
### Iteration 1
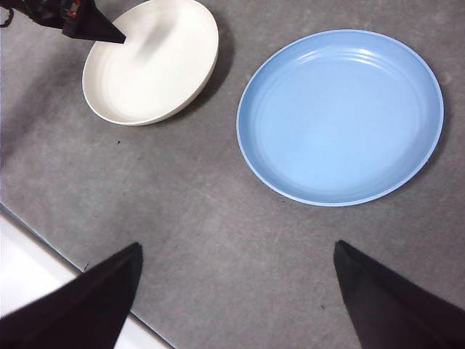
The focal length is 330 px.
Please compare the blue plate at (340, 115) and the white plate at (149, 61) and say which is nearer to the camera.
the blue plate
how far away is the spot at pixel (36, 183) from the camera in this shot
45.0 cm
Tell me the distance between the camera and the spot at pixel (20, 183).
45.9 cm
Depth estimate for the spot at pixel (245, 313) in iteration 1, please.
31.6 cm

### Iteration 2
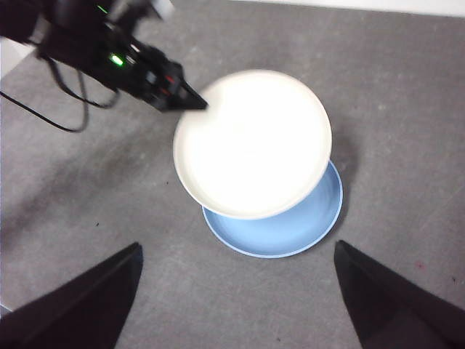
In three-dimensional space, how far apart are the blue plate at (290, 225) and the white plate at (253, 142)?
12.9 cm
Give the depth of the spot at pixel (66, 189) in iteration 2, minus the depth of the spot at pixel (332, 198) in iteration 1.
23.8 cm
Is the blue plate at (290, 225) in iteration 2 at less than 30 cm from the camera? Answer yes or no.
no
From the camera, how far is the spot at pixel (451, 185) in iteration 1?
30.1 cm
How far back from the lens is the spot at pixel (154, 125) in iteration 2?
60.1 cm
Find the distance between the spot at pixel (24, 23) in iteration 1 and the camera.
58.5 cm
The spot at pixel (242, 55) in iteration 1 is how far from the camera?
41.9 cm
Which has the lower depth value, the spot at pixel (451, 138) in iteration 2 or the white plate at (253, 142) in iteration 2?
the white plate at (253, 142) in iteration 2
